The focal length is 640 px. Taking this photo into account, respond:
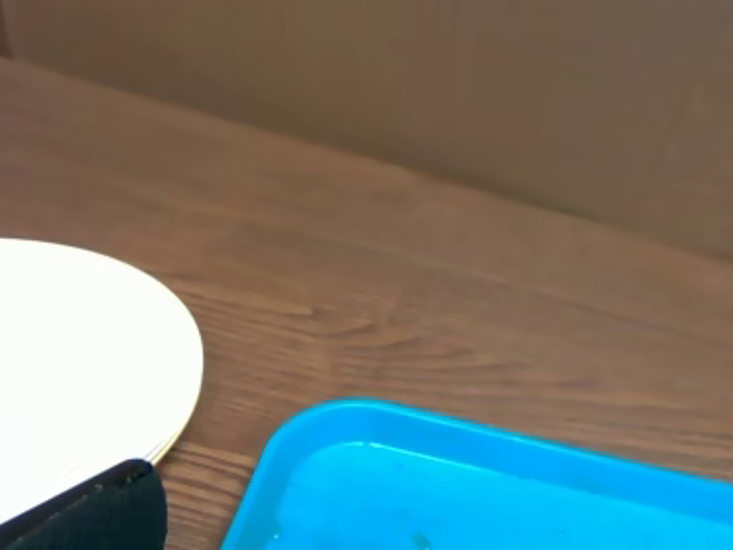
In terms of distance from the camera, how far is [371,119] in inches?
23.98

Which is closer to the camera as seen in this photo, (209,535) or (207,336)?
(209,535)

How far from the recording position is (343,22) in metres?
0.569

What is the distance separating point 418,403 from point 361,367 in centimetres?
3.9

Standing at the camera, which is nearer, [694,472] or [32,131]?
[694,472]

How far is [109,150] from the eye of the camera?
52.9cm

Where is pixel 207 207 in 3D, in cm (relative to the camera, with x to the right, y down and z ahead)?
(-11.1, -4.8, 48.4)

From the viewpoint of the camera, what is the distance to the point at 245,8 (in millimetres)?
588

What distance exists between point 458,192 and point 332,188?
0.396 feet

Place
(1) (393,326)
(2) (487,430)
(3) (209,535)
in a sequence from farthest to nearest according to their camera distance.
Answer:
(1) (393,326) > (2) (487,430) > (3) (209,535)

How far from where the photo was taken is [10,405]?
303 mm

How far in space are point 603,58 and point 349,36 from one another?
0.733 ft

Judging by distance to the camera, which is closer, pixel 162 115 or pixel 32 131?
pixel 32 131

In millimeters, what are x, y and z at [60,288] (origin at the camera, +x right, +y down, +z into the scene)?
(-155, 7, 360)

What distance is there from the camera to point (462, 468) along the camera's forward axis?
310 millimetres

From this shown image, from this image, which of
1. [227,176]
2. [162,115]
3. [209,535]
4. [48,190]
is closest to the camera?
[209,535]

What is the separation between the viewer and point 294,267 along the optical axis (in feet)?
1.439

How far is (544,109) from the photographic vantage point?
55.6cm

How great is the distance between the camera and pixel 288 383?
1.134 ft

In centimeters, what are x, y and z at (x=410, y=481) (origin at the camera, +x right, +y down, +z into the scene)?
(2.1, 9.6, 29.9)

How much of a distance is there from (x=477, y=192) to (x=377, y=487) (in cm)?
36.8

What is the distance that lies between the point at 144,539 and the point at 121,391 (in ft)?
0.766

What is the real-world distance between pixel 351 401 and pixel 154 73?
1.510 ft
